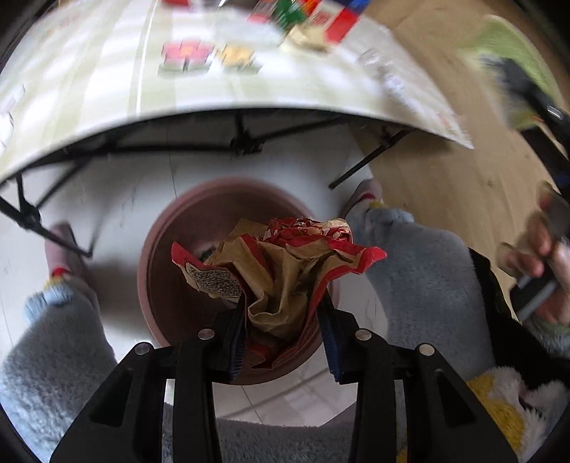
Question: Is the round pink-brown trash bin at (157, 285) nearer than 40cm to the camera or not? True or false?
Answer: true

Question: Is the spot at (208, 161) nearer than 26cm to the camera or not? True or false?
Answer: false

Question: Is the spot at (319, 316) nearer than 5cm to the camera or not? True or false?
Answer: false

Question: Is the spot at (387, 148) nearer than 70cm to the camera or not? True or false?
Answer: true

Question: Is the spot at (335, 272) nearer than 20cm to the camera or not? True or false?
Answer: true

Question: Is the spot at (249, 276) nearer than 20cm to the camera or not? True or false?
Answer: true

